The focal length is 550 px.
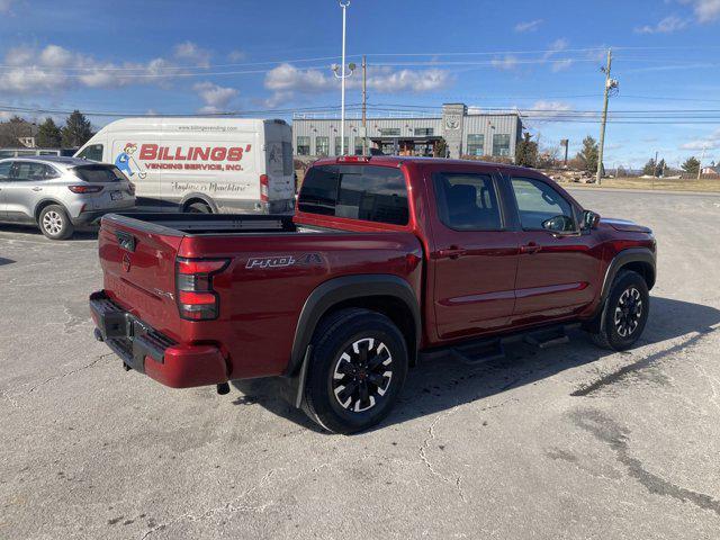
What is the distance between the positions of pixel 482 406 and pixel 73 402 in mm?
3008

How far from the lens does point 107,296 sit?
4121 mm

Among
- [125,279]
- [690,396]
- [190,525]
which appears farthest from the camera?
[690,396]

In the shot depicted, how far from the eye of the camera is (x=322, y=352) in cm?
338

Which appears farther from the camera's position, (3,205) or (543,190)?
(3,205)

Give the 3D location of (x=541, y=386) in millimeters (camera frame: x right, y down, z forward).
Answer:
(1522, 976, 4598)

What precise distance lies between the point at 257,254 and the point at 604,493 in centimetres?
236

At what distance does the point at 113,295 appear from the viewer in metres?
4.02

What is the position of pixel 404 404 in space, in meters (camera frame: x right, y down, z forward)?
(0.34, 1.02, 4.15)

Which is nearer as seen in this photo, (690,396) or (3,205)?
(690,396)

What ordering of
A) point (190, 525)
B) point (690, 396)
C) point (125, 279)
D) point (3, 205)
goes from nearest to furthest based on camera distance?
1. point (190, 525)
2. point (125, 279)
3. point (690, 396)
4. point (3, 205)

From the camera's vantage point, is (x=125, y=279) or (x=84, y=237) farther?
(x=84, y=237)

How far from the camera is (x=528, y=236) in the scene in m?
4.50

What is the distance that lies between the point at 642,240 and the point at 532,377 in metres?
2.05

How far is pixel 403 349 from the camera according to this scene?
3766 millimetres

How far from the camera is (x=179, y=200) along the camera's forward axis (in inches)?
512

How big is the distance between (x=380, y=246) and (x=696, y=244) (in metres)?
12.4

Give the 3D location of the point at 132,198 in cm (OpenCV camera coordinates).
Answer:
(-476, -149, 1148)

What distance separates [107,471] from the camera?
123 inches

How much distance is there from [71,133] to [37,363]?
6547 centimetres

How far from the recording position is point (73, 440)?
11.3ft

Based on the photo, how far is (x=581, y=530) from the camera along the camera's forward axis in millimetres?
2770

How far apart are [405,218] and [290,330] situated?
123 cm
